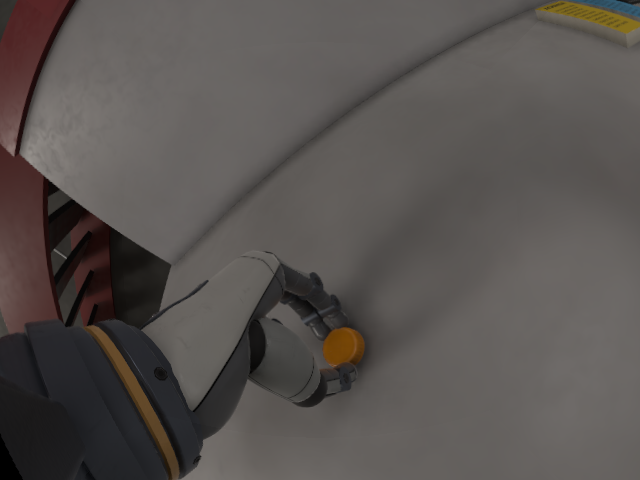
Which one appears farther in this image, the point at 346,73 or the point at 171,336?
the point at 346,73

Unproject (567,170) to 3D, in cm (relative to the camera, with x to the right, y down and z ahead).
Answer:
(20.3, -5.7, 12.9)

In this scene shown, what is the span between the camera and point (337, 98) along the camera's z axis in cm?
40.0

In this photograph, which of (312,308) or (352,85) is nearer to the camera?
(312,308)

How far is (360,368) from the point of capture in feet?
0.563

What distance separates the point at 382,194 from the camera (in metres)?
0.256

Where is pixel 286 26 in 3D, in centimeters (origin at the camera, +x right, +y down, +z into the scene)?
(-5.3, -34.0, 29.7)

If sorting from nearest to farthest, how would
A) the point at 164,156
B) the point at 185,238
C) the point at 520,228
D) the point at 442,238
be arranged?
1. the point at 520,228
2. the point at 442,238
3. the point at 164,156
4. the point at 185,238

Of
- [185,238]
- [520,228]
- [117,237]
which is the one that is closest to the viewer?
[520,228]

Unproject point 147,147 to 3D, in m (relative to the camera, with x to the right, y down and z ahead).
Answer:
(-0.337, -0.181, 0.388)

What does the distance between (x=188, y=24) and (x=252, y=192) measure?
350 millimetres

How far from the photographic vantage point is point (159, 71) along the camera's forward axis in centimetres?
29.9

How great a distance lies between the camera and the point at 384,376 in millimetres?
157

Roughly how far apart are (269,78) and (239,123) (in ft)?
0.321

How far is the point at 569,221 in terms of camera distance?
117 millimetres

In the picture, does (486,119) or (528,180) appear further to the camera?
(486,119)

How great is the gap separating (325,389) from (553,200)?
0.206 m

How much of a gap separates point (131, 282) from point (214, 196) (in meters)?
2.288

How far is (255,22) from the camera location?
284 mm

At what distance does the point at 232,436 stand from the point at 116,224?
1.848ft

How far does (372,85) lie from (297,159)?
0.197m

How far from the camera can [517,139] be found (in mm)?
175

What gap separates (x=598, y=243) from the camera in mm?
95
